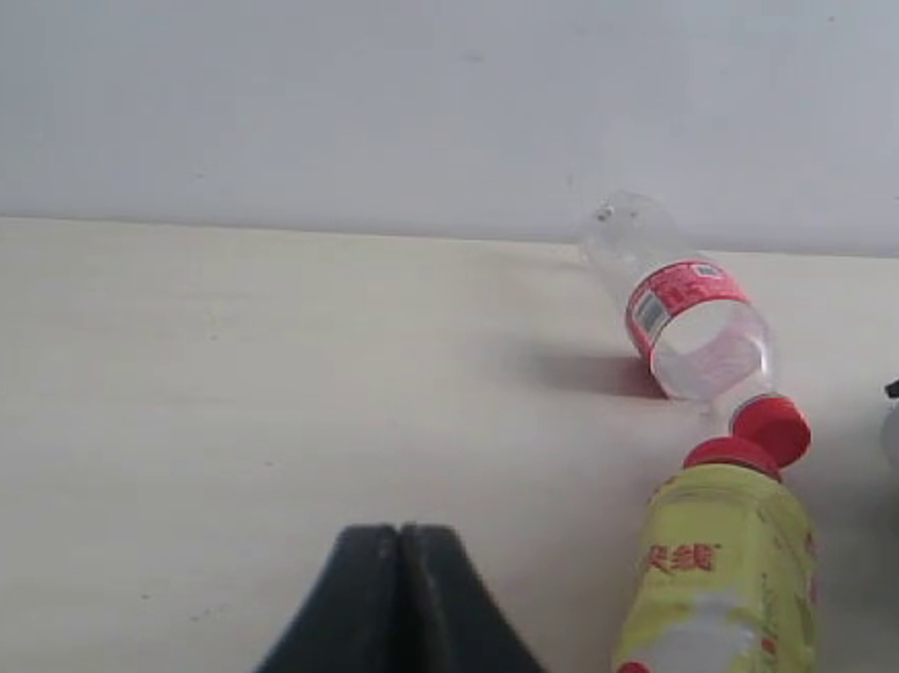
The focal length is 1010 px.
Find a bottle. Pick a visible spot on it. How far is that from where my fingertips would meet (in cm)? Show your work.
Where the fingertips would meet: at (410, 601), depth ≈ 12.0 cm
Bottle: at (717, 639), depth ≈ 31.1 cm
Forward = object depth - fingertip depth = 31.1 - 12.0 = 19.1 cm
Right of the fingertips ≈ 9.6 cm
Down from the fingertips ≈ 6.2 cm
Total distance = √(forward² + right² + down²) = √(19.1² + 9.6² + 6.2²) = 22.3 cm
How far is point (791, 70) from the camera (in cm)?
68.0
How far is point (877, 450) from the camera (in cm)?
52.2
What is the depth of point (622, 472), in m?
0.48
